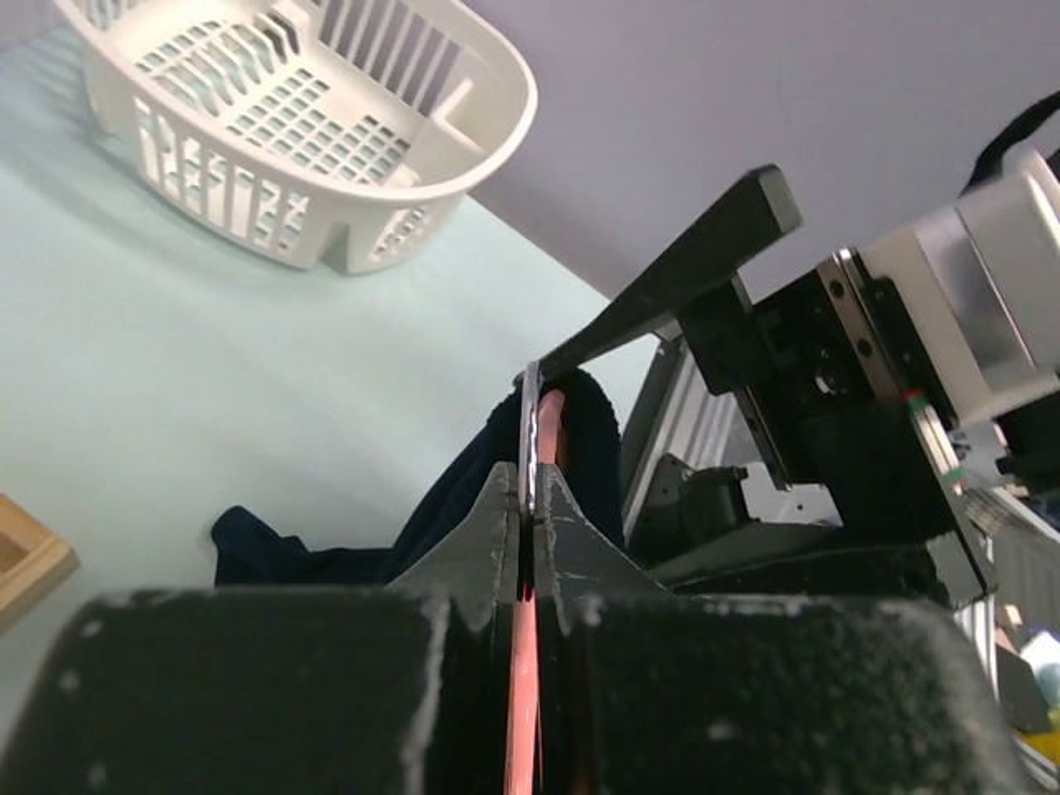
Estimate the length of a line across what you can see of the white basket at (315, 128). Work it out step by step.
True size ≈ 35.4 cm
Opposite edges: (120, 135), (522, 135)
Apparent size = 522 - 120 = 402 px
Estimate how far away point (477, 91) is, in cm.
69.5
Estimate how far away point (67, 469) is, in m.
0.478
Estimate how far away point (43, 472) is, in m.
0.471
